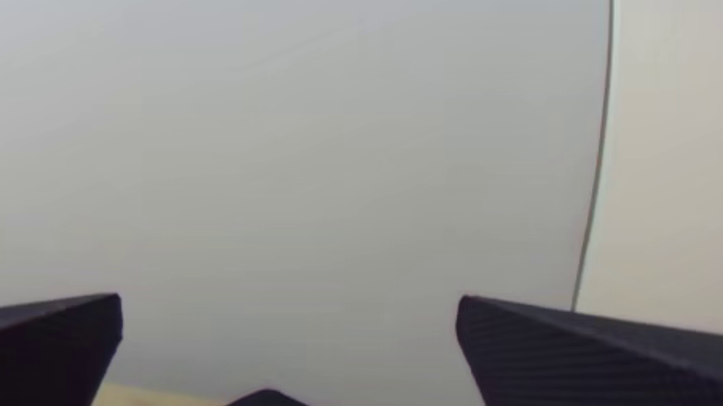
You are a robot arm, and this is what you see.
Figure out the depth difference between the spot at [589, 211] and the closer spot at [270, 81]
=> approx. 16.3 cm
Could you estimate how far the spot at [293, 310] is from the camera?
=> approx. 64.2 cm
Could you estimate how far the spot at [558, 356] is from the camera?
=> approx. 7.6 cm
Say the depth of the spot at [507, 62].
=> approx. 70.6 cm
Depth to the spot at [460, 52], please.
=> approx. 68.3 cm
At what distance from the camera does the spot at [44, 375] appear?
=> approx. 7.1 cm
What is the distance between the spot at [44, 375] and the spot at [293, 310], measured point to point?
=> approx. 58.2 cm
